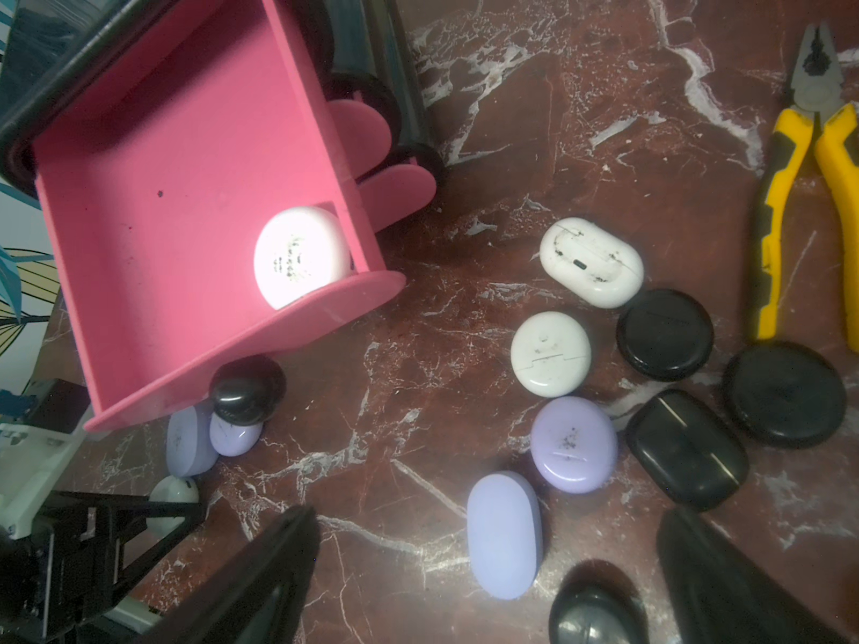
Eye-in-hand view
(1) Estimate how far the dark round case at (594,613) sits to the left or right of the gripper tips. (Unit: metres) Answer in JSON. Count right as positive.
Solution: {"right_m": 0.055}
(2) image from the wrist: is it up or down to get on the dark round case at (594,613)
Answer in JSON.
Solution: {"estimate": "down"}
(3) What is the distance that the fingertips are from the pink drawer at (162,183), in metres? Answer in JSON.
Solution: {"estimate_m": 0.252}
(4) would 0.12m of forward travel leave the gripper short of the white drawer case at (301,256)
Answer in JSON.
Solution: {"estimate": false}
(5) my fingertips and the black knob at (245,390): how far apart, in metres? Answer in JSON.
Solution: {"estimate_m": 0.125}
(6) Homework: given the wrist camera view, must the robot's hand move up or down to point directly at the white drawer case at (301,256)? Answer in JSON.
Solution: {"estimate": "up"}
